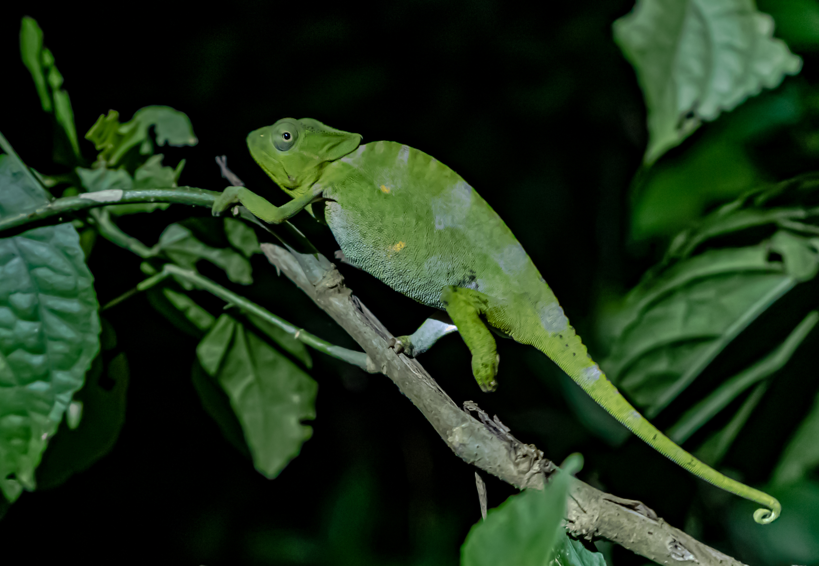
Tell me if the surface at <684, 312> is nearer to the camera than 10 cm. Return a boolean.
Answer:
false
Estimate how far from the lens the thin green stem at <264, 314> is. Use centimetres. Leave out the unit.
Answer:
22.0
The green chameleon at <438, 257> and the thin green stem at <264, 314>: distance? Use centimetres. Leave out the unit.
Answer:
5.5
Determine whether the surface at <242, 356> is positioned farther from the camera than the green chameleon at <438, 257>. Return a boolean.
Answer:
true
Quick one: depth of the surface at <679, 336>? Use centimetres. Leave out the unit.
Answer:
28.2
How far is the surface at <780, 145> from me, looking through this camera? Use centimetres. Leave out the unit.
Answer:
31.5
